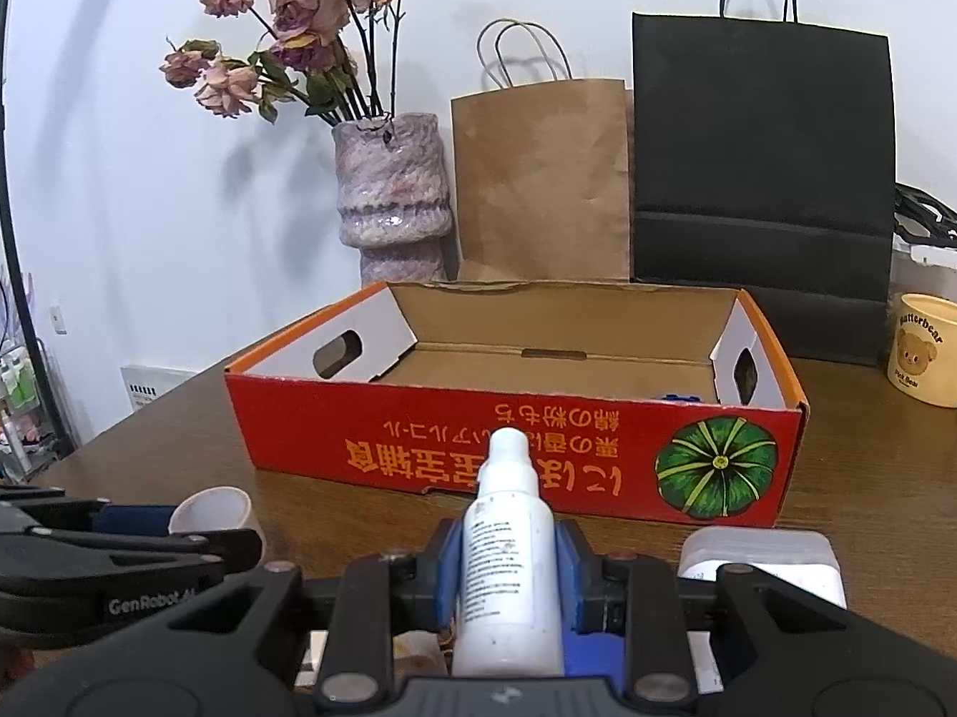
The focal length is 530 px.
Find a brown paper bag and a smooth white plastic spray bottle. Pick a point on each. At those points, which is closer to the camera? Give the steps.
Brown paper bag: pixel (541, 152), depth: about 51.5 cm
Smooth white plastic spray bottle: pixel (508, 633), depth: about 9.8 cm
Compare the depths: 9.8 < 51.5
Closer to the camera: smooth white plastic spray bottle
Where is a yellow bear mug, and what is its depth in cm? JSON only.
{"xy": [938, 337], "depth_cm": 33.2}
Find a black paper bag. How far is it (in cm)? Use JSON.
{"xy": [763, 126], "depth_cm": 38.9}
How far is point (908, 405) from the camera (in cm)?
35.6
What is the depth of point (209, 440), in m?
0.373
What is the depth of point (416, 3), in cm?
52.4
